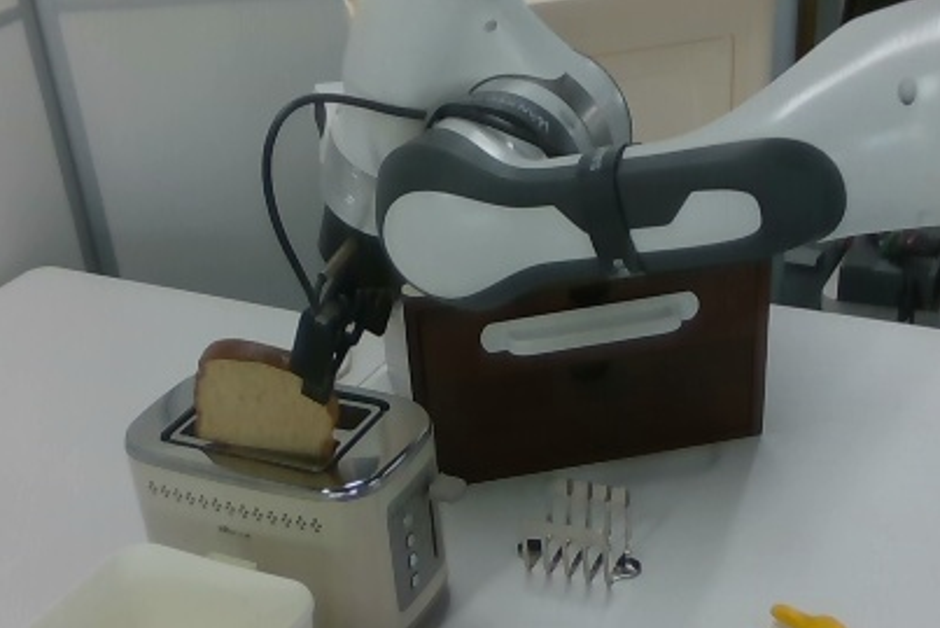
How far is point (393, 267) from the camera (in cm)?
94.2
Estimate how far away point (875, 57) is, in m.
0.665
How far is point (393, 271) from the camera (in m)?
0.947
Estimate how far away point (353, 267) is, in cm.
94.5
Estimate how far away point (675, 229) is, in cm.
70.5
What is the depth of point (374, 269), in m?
0.943
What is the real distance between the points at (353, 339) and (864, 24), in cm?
42.4
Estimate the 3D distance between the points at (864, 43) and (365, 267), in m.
0.373
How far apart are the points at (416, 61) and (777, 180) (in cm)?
23.7
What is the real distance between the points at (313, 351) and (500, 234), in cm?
25.8
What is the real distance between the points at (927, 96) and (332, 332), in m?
0.429
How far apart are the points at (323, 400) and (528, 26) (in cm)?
33.9
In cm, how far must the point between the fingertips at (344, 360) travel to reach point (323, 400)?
4.7
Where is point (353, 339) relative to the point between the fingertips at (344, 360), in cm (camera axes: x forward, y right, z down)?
-7.7, 1.2, -1.0
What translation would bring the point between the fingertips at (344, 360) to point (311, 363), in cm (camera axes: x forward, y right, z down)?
-8.1, -1.7, 0.6
